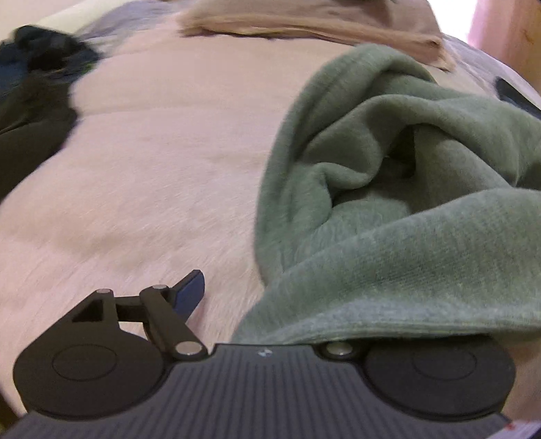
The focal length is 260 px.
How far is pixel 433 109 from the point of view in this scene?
0.14 metres

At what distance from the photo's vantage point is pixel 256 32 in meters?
0.45

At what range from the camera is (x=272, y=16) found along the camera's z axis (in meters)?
0.42

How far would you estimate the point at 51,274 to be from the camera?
16.0 centimetres

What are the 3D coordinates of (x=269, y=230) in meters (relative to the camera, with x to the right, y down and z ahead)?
(-0.001, 0.008, 0.176)

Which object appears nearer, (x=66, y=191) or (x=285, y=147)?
(x=285, y=147)

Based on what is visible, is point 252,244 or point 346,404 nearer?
point 346,404

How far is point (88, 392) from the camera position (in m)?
0.04

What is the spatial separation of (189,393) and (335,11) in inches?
24.74

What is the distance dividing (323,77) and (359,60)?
0.03 meters

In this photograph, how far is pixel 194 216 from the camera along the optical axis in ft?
0.66

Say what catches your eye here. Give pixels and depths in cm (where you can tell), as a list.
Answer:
- green knit pants (392, 200)
- pink blanket (150, 165): 23.6 cm

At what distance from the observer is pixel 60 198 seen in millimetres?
217

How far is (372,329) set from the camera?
63 mm

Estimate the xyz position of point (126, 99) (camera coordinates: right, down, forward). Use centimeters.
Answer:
(-22.4, -18.9, 32.5)

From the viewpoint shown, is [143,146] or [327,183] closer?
[327,183]

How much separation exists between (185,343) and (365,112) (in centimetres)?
17.4

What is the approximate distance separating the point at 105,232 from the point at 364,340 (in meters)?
0.21
